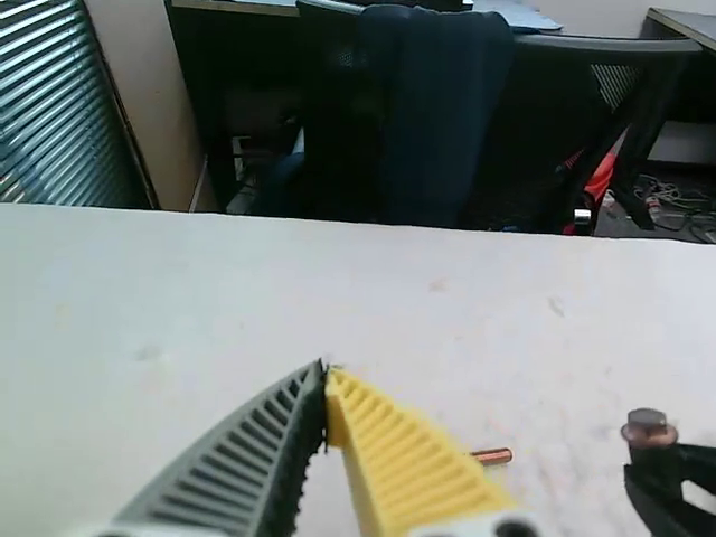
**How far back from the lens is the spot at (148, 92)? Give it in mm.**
1399

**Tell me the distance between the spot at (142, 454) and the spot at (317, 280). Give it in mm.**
214

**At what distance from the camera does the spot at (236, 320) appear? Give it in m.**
0.43

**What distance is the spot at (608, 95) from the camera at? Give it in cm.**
68

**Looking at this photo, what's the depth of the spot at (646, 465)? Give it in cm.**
21

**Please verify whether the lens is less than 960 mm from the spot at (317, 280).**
yes

